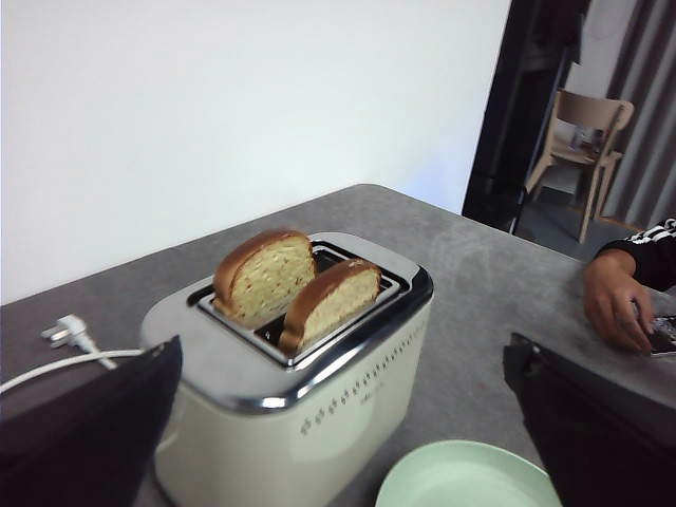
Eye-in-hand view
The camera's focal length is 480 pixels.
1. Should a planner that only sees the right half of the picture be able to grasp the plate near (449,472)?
Yes.
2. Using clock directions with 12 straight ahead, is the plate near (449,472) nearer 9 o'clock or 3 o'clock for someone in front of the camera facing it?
9 o'clock.
